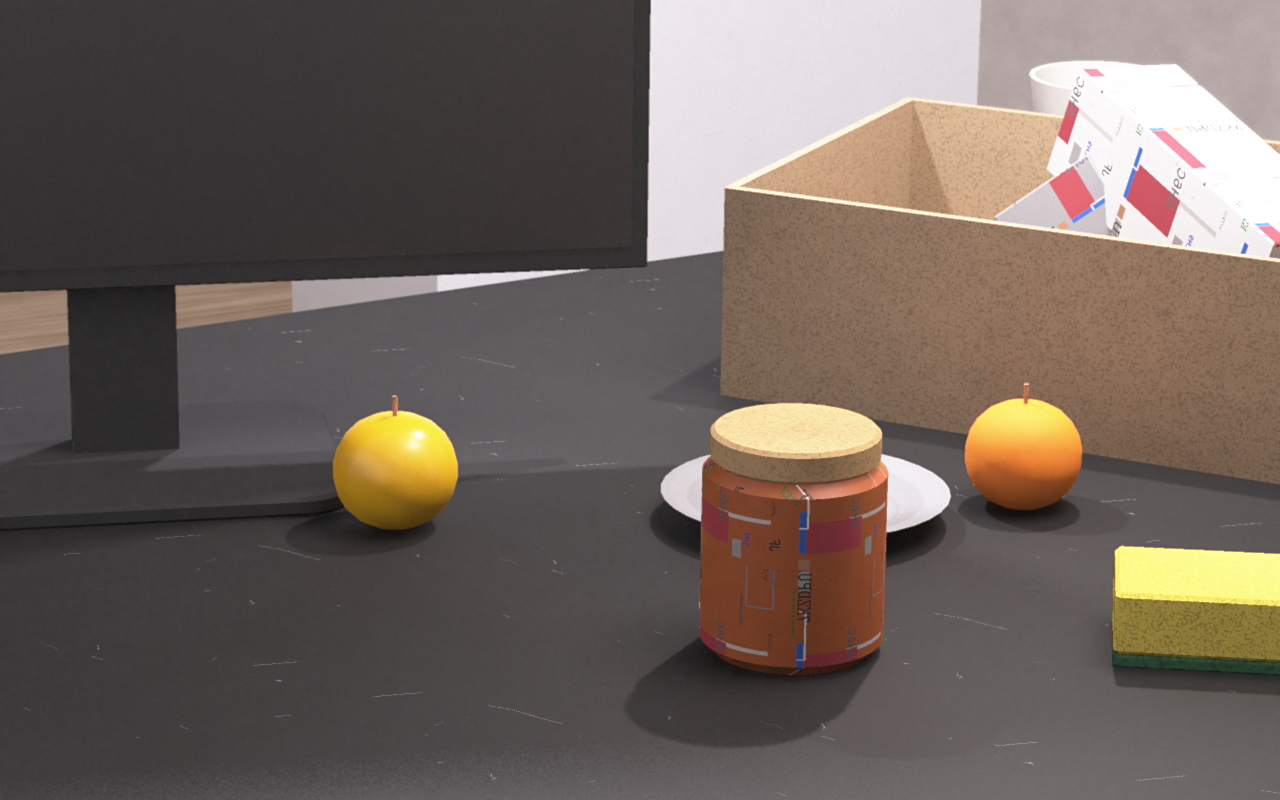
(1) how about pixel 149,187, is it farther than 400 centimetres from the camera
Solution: No.
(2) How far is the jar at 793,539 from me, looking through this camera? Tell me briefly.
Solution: The z-distance from the camera to the jar at 793,539 is 168 centimetres.
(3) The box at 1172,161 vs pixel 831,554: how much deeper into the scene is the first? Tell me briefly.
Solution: The range offset of the box at 1172,161 beyond pixel 831,554 is 37 centimetres.
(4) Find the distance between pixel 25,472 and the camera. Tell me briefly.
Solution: Pixel 25,472 lies at roughly 193 centimetres from the camera.
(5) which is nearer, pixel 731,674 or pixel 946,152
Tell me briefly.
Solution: Looking at pixel 731,674 and pixel 946,152, what sits nearer the lens is pixel 731,674.
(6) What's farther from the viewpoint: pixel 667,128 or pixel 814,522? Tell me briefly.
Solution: Of pixel 667,128 and pixel 814,522, the more remote from the camera is pixel 667,128.
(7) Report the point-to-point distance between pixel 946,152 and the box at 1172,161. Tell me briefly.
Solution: The distance from pixel 946,152 to the box at 1172,161 is 26 centimetres.
